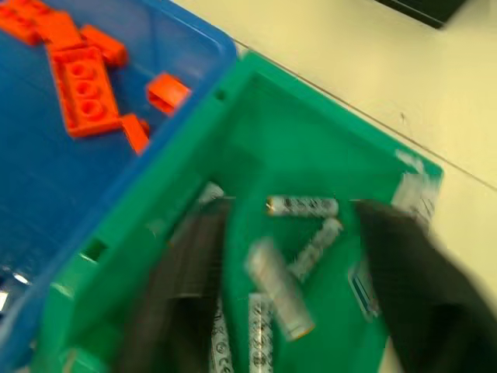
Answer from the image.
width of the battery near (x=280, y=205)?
1.3 cm
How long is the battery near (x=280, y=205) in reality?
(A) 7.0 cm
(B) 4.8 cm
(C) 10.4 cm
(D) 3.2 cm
(B)
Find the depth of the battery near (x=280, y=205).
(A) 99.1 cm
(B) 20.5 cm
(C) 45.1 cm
(B)
